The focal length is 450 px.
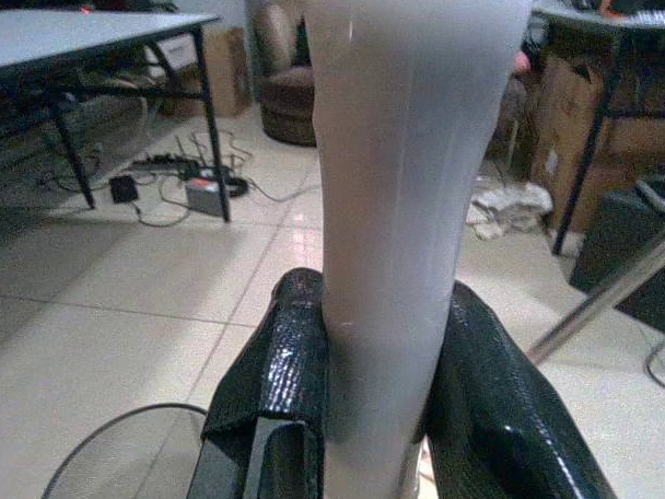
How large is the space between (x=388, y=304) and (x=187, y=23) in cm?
122.8

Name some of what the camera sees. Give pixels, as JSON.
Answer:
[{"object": "broom handle", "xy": [412, 206]}]

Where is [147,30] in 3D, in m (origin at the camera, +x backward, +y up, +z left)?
(-0.954, 0.471, 0.399)

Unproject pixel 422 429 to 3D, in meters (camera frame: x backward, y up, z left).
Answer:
(-0.078, -0.032, -0.016)

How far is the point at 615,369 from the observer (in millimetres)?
985

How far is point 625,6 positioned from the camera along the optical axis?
3.745 feet

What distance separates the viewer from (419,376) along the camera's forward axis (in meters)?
0.07

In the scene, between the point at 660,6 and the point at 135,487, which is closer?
the point at 135,487

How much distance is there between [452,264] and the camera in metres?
0.07

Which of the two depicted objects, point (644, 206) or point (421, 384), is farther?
point (644, 206)

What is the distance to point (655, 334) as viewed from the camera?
106.9 centimetres

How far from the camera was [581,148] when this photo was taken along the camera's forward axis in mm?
1289

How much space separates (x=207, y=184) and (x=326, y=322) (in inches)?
61.41

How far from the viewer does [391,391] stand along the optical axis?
0.07 m

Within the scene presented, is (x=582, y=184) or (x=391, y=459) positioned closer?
(x=391, y=459)

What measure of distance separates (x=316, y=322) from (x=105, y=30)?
3.627ft

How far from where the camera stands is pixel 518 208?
1.45m

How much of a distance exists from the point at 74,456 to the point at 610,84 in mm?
1347
